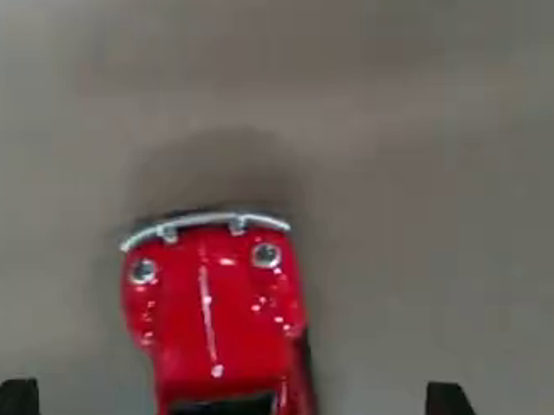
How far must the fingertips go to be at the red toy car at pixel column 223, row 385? 0.4cm
